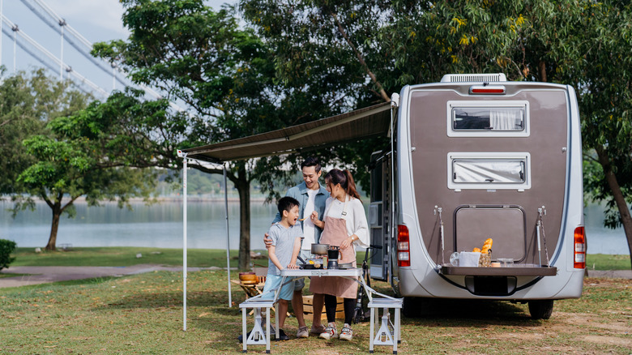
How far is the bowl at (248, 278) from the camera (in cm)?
817.2
